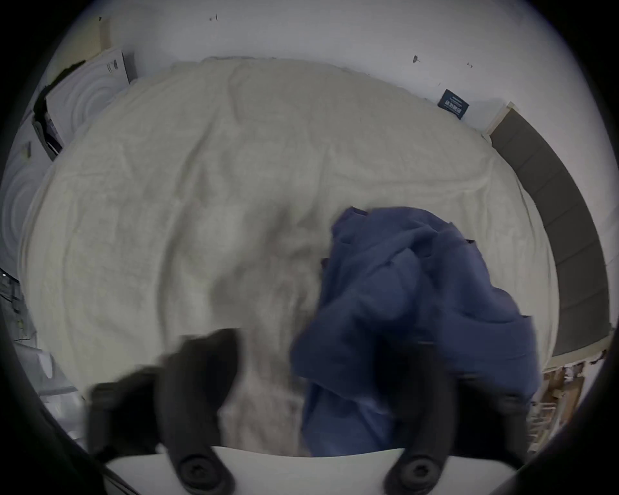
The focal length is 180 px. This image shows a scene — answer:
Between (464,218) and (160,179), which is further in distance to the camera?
(464,218)

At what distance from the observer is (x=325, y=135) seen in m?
0.216

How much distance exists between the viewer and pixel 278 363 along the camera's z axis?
0.383ft

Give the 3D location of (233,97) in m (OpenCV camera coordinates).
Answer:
(-0.136, -0.271, 0.238)

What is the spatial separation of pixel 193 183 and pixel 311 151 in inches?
5.37

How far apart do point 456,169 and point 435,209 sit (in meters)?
0.173

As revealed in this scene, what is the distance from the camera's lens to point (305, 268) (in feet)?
0.480

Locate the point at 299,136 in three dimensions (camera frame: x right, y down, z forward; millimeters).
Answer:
(-14, -143, 206)

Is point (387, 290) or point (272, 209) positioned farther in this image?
point (272, 209)

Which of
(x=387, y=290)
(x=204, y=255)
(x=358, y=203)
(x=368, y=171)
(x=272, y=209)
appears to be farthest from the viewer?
(x=368, y=171)

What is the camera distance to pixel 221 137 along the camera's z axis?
0.612 ft

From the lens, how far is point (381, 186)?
197mm

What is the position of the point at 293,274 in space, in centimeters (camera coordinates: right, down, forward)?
(-1.3, 2.1, 14.3)

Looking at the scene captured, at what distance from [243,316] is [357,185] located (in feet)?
0.553

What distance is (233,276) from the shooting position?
133mm

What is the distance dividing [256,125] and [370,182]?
0.168 meters

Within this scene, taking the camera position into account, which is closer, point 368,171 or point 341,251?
point 341,251

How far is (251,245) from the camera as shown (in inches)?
5.69

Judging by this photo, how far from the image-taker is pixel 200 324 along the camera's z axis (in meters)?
0.115

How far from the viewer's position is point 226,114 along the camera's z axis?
0.690 feet

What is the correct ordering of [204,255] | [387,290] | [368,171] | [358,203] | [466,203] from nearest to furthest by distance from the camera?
[387,290] < [204,255] < [358,203] < [368,171] < [466,203]

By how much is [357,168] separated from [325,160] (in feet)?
0.129

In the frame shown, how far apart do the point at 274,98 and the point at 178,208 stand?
25.5 cm
